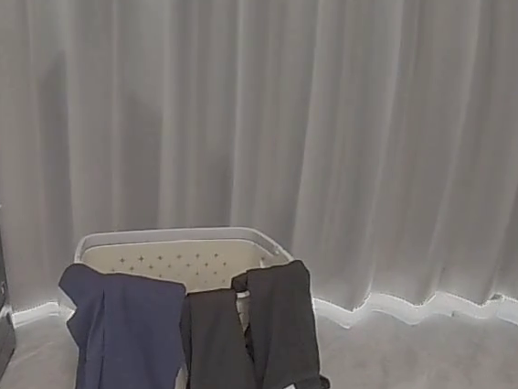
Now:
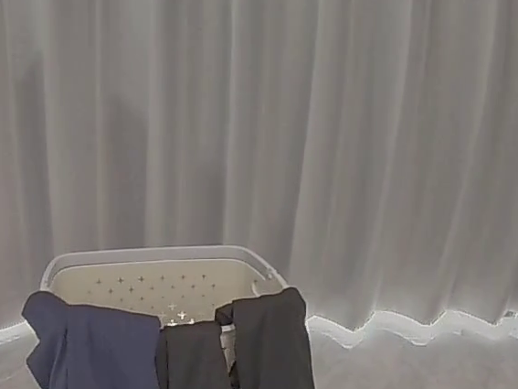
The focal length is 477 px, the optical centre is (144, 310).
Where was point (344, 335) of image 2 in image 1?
[342, 315]
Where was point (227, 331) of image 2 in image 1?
[242, 298]
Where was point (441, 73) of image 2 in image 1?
[429, 73]
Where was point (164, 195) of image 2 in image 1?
[176, 184]
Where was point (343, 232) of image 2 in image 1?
[339, 219]
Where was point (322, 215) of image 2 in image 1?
[320, 203]
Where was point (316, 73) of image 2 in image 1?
[315, 73]
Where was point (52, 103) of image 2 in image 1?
[74, 99]
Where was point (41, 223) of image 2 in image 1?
[61, 211]
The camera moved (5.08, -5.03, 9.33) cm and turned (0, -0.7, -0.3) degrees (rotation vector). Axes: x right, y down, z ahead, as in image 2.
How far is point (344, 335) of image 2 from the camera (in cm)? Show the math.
Same point in image 1: (342, 315)
Lens distortion: too large to triangulate
Estimated depth ≈ 129.2 cm
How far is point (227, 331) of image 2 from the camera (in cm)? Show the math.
Same point in image 1: (242, 298)
Lens distortion: small
Corrected for the turn = (242, 298) rotated by (0, 0.7, 0.3) degrees = (248, 298)
Parallax in y = 298 - 331 = -33 px
Pixels from centre = 298 - 310 = -12 px
Depth = (focal length * move down - pixels from centre * move ahead) / parallax = (477 * (-5.03) - (-12) * 9.33) / (-33) = (-2399.31 - (-111.96)) / (-33) = -2287.35 / (-33) = 69.3 cm
